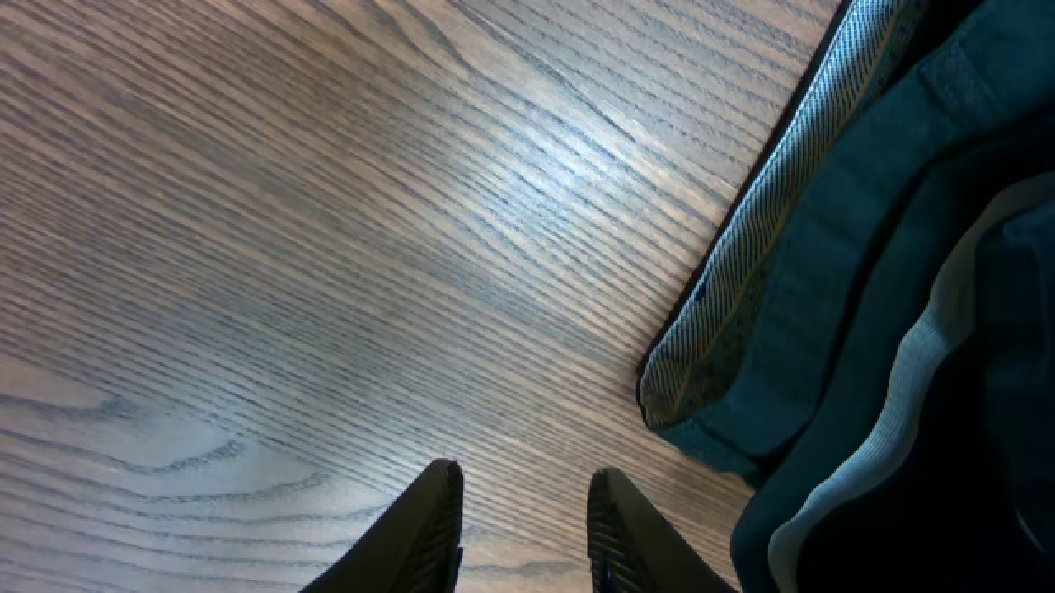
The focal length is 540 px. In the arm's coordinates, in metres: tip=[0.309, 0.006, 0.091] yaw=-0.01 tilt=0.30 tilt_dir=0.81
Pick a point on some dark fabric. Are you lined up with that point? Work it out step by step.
Dark fabric: at (887, 208)
Where the gripper would land: (467, 327)
Error right in the picture ~ 0.168 m
Error up in the picture ~ 0.042 m
Picture right, in the arm's axes = (cos(yaw), sin(yaw)) = (cos(-0.01), sin(-0.01)) = (1.000, -0.010)
Picture up, in the arm's axes = (-sin(yaw), cos(yaw)) = (0.010, 1.000)
Move = error right * picture right + error up * picture up = 0.168 * (1.000, -0.010) + 0.042 * (0.010, 1.000) = (0.168, 0.040) m
Target = tip + move = (0.309, 0.006) + (0.168, 0.040) = (0.477, 0.046) m
Distance to move = sqrt(0.168**2 + 0.040**2) = 0.173 m
Lined up (within 0.02 m)? 0.173 >= 0.02, so no
